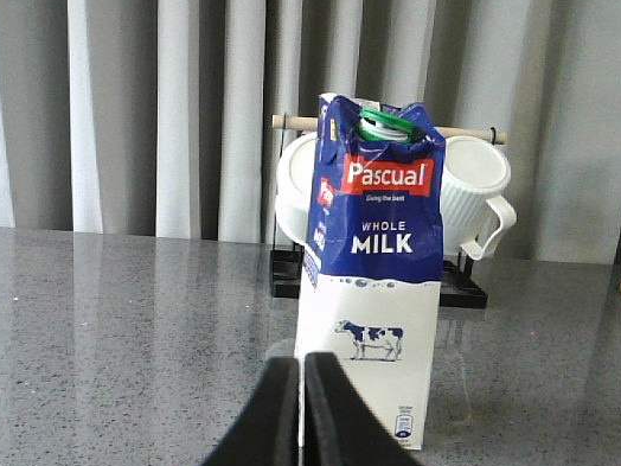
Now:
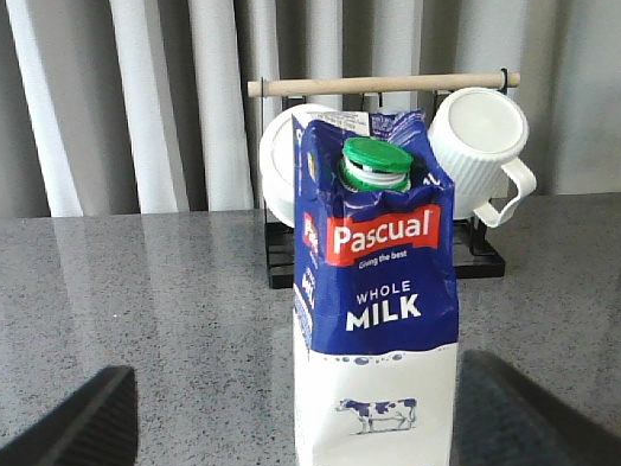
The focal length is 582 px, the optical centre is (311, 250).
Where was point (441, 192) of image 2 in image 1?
[435, 147]
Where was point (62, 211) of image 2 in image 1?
[84, 228]
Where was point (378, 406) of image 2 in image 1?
[371, 331]
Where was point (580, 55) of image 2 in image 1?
[560, 137]
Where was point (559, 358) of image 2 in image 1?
[531, 366]
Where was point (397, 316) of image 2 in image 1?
[393, 249]
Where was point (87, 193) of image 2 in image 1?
[110, 216]
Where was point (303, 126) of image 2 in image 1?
[329, 101]
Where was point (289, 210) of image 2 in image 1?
[299, 220]
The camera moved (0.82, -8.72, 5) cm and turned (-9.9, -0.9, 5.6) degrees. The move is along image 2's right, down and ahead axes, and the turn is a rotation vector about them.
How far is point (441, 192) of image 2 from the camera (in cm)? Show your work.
Same point in image 1: (435, 147)
Lens distortion: small
Without the rotation = (435, 147) rotated by (9.9, 0.9, -5.6) degrees = (435, 26)
Disparity in y = 26 - 192 = -166 px
Pixels from centre = 26 - 250 = -224 px
Depth = (focal length * move down - pixels from centre * move ahead) / disparity = (582 * (-8.72) - (-224) * 5) / (-166) = (-5075.04 - (-1120)) / (-166) = -3955.04 / (-166) = 23.8 cm
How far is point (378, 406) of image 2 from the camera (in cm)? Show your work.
Same point in image 1: (371, 331)
Lens distortion: small
Without the rotation = (371, 331) rotated by (9.9, 0.9, -5.6) degrees = (382, 223)
Disparity in y = 223 - 406 = -183 px
Pixels from centre = 223 - 250 = -27 px
Depth = (focal length * move down - pixels from centre * move ahead) / disparity = (582 * (-8.72) - (-27) * 5) / (-183) = (-5075.04 - (-135)) / (-183) = -4940.04 / (-183) = 27.0 cm
